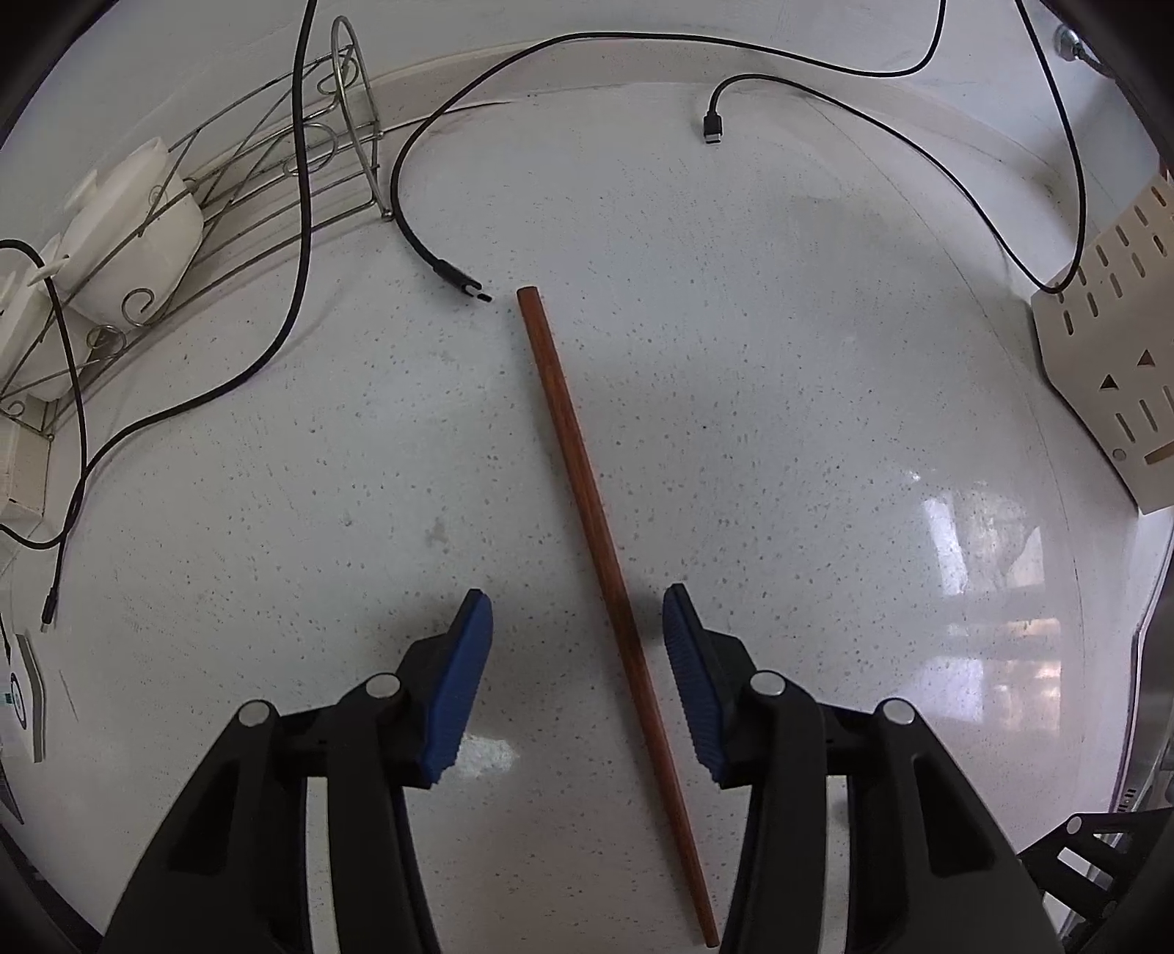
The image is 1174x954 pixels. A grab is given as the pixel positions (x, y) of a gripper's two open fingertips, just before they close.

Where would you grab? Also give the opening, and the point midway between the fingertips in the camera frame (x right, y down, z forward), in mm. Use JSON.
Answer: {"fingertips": [[419, 299], [475, 255]], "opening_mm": 28, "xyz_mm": [-51, -82, 152]}

